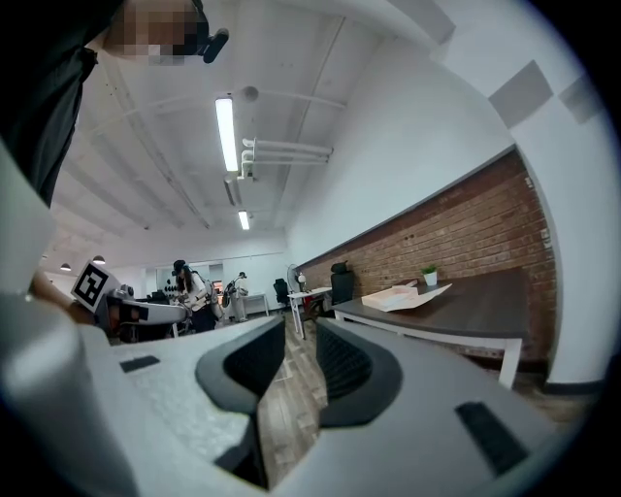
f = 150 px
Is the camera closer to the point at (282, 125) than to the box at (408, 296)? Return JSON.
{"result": false}
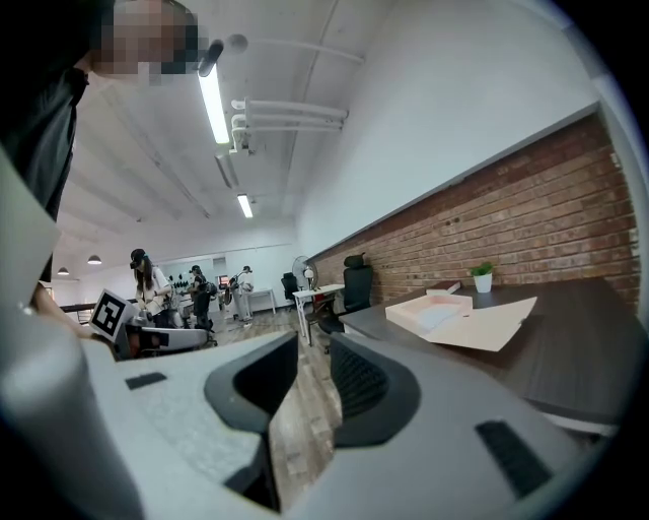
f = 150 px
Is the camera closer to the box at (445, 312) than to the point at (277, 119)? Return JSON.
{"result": true}
